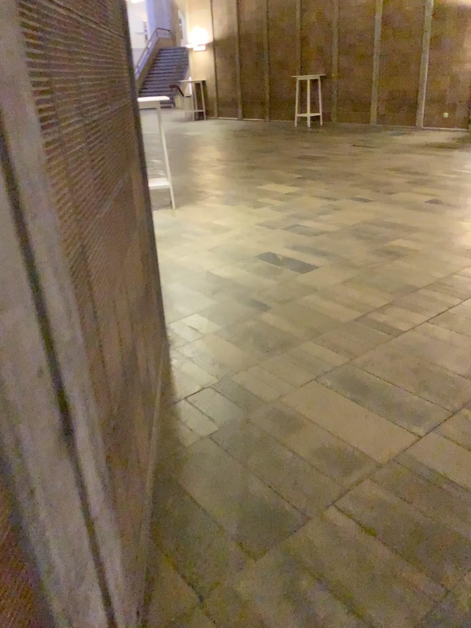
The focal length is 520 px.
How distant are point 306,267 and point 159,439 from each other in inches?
85.2

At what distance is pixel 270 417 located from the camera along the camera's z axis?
2.34 m

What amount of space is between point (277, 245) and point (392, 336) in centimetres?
178

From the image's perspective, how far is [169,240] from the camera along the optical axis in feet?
15.8

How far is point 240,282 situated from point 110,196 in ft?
6.80

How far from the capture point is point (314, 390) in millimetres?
2518

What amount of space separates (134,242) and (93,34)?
0.80 m

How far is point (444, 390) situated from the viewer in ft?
8.03

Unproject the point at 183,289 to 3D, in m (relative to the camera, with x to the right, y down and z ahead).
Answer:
(-0.36, -0.13, 3.73)

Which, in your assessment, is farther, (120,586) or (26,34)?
(120,586)

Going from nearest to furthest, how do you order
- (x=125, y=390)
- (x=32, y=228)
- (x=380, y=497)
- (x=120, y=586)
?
(x=32, y=228), (x=120, y=586), (x=125, y=390), (x=380, y=497)

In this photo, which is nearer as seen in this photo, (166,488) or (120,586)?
(120,586)

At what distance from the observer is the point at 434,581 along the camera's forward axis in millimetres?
1553

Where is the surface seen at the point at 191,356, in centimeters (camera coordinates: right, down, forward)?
(-24, 27, 288)

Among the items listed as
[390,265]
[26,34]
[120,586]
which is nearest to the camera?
[26,34]

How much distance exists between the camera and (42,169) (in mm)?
901

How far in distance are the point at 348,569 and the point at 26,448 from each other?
1199mm

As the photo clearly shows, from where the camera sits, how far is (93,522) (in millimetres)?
1107

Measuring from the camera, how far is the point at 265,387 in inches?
101

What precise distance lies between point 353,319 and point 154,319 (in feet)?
4.51

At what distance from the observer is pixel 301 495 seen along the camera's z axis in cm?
189

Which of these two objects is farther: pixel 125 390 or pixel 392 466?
pixel 392 466

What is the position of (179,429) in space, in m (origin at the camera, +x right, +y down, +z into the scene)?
(-0.24, 0.54, 2.30)
